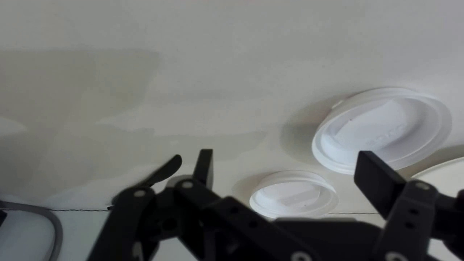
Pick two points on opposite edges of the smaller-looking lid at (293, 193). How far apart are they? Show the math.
True size ≈ 8.8 cm
Edges: (251, 195), (336, 192)
Apparent size = √((336 − 251)² + (195 − 192)²) = 85 px
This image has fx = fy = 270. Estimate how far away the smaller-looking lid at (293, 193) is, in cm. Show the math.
Depth = focal length × true size ÷ apparent size = 270 × 8.8 ÷ 85 = 28.0 cm
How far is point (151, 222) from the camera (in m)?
0.101
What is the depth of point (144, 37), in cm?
16.3
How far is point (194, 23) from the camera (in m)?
0.153
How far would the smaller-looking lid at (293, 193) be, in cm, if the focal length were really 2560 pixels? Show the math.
Depth = focal length × true size ÷ apparent size = 2560 × 8.8 ÷ 85 = 265.0 cm
